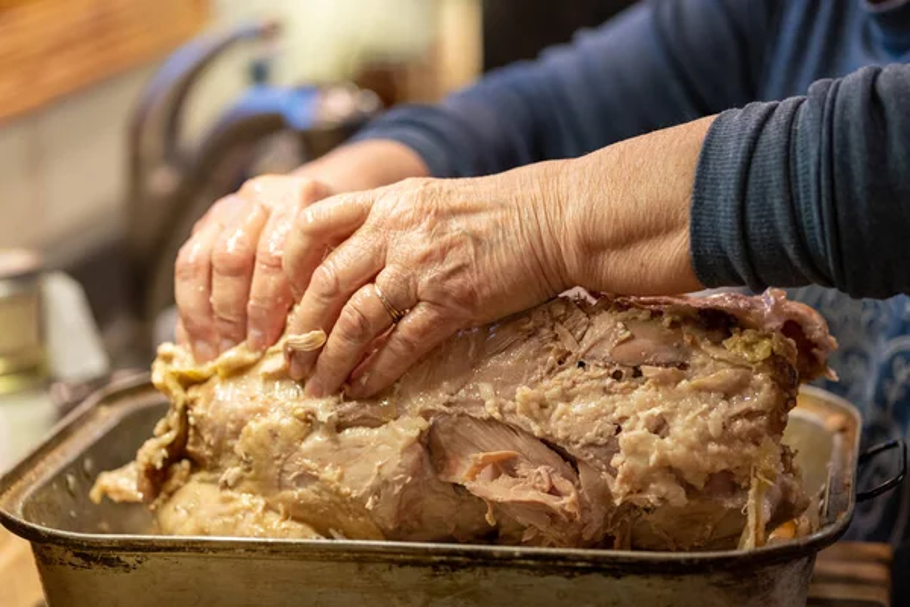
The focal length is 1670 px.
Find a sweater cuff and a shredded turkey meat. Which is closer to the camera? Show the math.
Sweater cuff: pixel (751, 202), depth: about 67.0 cm
Shredded turkey meat: pixel (505, 431), depth: about 75.5 cm
Comparison: 67.0 < 75.5
Answer: sweater cuff
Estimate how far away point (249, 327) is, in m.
0.800
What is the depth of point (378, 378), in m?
0.766
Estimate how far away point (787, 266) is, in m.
0.677
